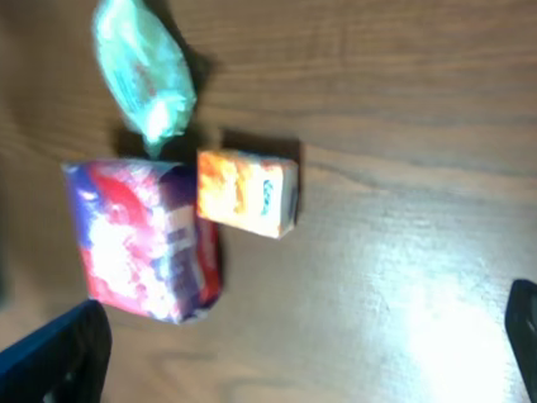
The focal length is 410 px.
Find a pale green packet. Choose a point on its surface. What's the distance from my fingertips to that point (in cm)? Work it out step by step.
Where the fingertips would meet: pixel (294, 324), depth ≈ 9.5 cm
Pale green packet: pixel (139, 55), depth ≈ 30.9 cm
Forward = object depth - fingertip depth = 30.9 - 9.5 = 21.4 cm
Right of the fingertips ≈ -11.7 cm
Down from the fingertips ≈ -12.4 cm
Straight-line distance = √(forward² + right² + down²) = √(21.4² + (-11.7)² + (-12.4)²) = 27.4 cm
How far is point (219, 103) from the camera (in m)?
0.32
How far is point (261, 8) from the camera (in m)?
0.28
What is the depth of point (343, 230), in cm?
29.2
